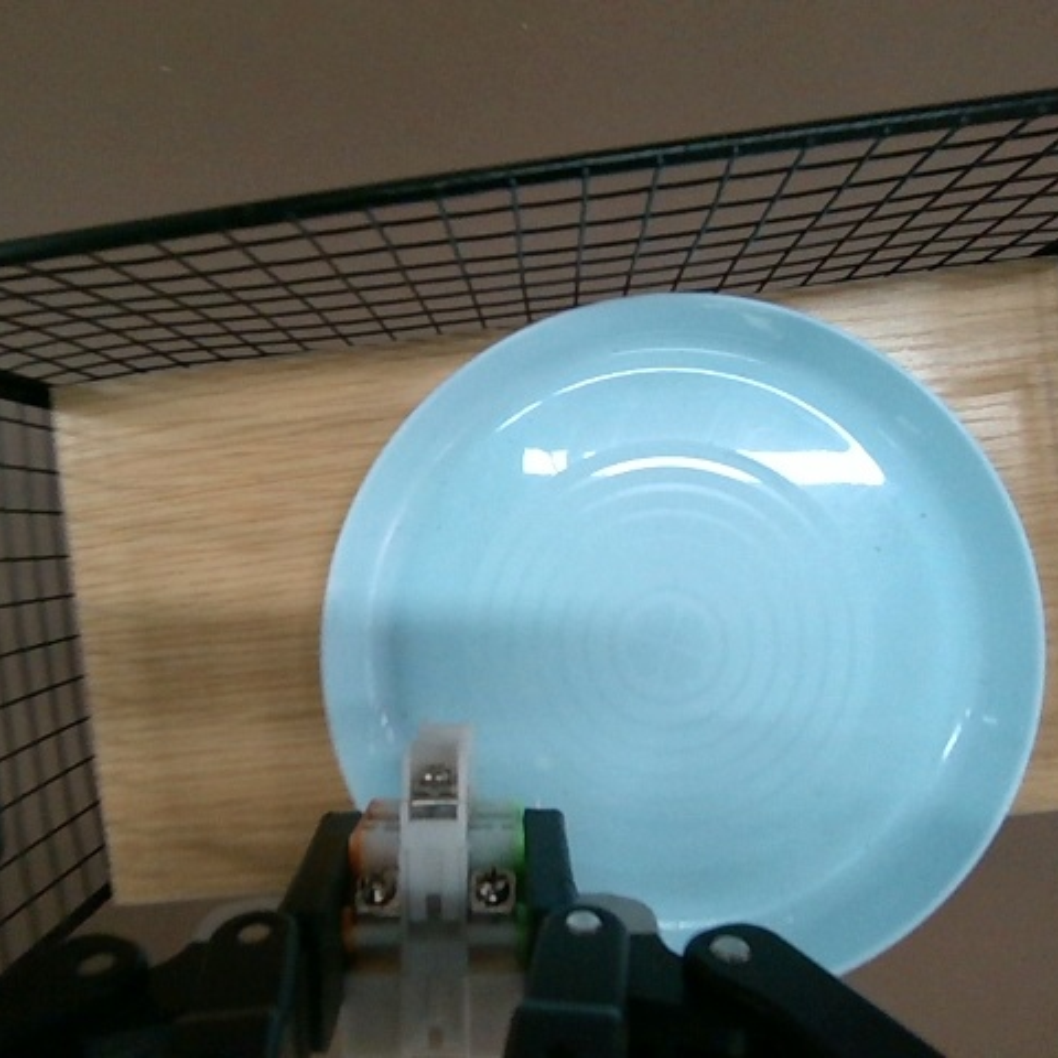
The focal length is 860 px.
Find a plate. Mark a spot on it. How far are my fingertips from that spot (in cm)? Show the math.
Where the fingertips would meet: at (442, 861), depth ≈ 16.4 cm
Plate: at (682, 549), depth ≈ 23.1 cm
Ahead = object depth − fingertip depth = 23.1 − 16.4 = 6.7 cm
Right of the fingertips ≈ 6.0 cm
Down from the fingertips ≈ -5.9 cm
Distance = √(ahead² + right² + down²) = √(6.7² + 6.0² + (-5.9)²) = 10.8 cm
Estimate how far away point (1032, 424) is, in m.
0.227
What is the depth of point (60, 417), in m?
0.247
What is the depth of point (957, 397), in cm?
22.9
